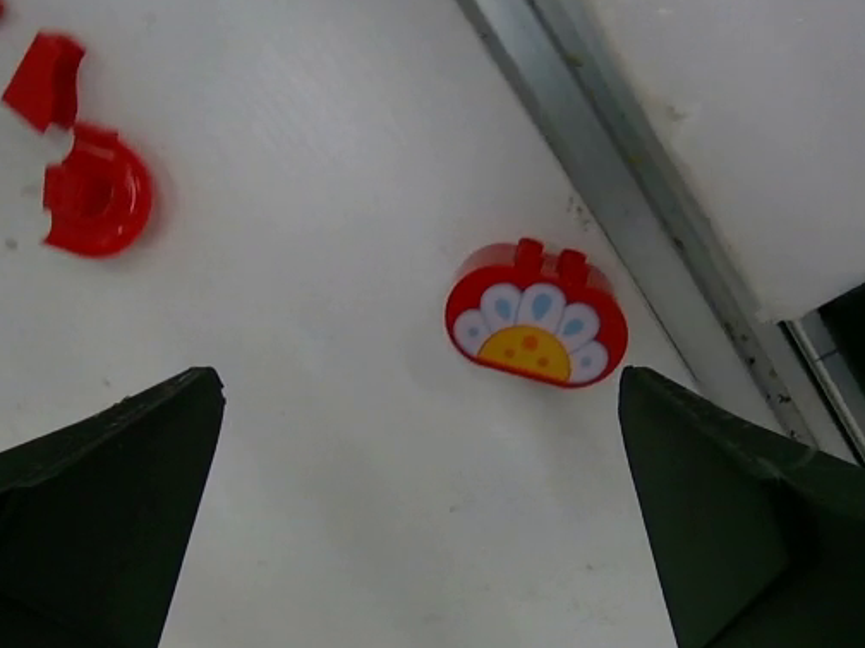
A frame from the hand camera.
After a pan to centre the notch that stops halfway, on which side of centre does the notch remain, right or left?
1) left
2) right
=> 1)
If you stood where the camera is, facing the same way, which way, right or left, would you turn your head to look straight at the notch?
1) right
2) left
=> 2)
